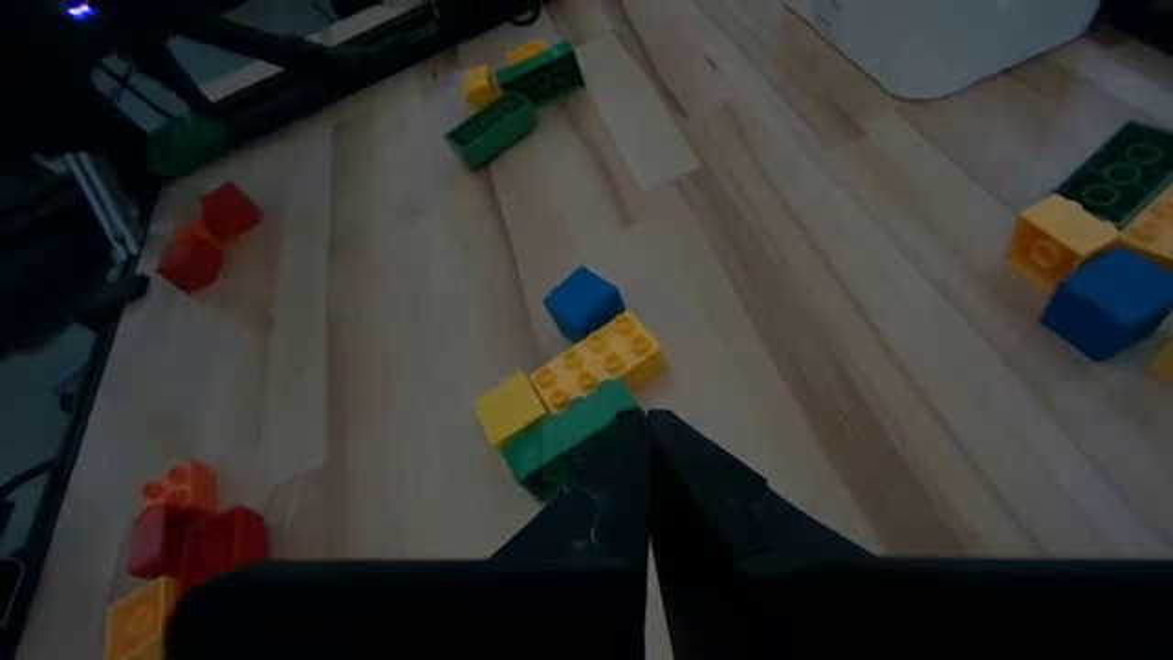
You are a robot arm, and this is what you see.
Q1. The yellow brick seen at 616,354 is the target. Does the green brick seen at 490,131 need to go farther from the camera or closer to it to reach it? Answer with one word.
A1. closer

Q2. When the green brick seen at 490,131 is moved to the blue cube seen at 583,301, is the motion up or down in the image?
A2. down

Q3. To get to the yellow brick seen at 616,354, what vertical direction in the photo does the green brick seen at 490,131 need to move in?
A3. down

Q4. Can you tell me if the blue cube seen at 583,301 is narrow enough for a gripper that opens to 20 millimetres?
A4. no

